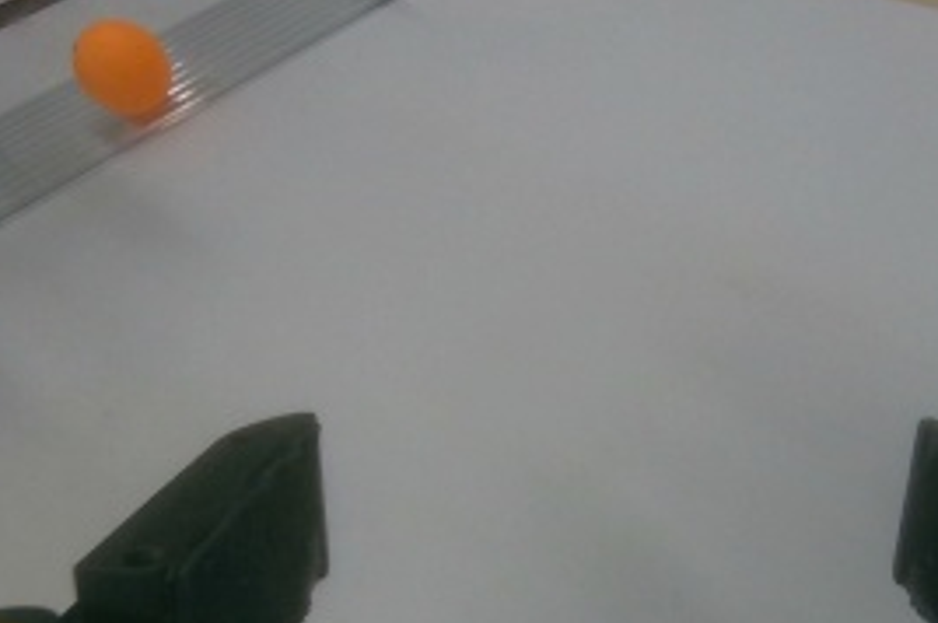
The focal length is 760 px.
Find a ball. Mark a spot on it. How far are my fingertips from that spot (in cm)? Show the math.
Where the fingertips would meet: pixel (600, 460), depth ≈ 11.2 cm
Ball: pixel (124, 68), depth ≈ 33.7 cm
Forward = object depth - fingertip depth = 33.7 - 11.2 = 22.5 cm
Right of the fingertips ≈ -19.5 cm
Down from the fingertips ≈ -15.9 cm
Total distance = √(forward² + right² + down²) = √(22.5² + (-19.5)² + (-15.9)²) = 33.8 cm
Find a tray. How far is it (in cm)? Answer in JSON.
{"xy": [246, 33], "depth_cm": 40.2}
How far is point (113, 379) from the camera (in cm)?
25.7
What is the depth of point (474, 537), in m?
0.204
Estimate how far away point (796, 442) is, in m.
0.209
